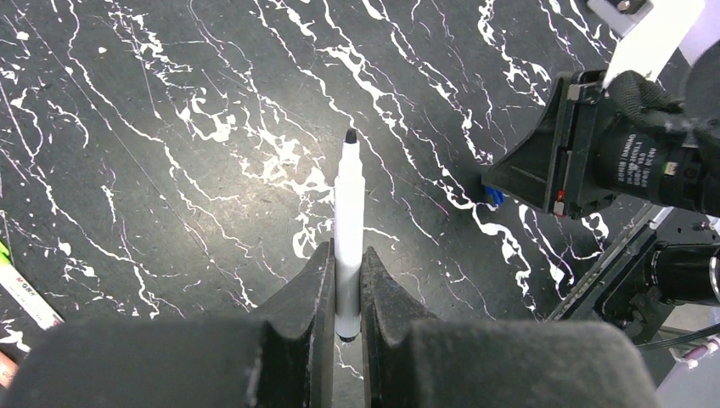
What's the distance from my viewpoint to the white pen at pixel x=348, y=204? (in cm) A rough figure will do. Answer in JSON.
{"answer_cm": 11}
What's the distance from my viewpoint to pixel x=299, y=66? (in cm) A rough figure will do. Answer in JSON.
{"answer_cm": 31}
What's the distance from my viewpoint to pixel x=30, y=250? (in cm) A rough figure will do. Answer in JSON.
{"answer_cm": 24}
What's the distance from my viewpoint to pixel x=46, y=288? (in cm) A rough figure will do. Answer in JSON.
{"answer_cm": 24}
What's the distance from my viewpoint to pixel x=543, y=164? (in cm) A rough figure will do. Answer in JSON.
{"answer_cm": 28}
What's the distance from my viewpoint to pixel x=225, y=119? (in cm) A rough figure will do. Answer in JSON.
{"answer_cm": 29}
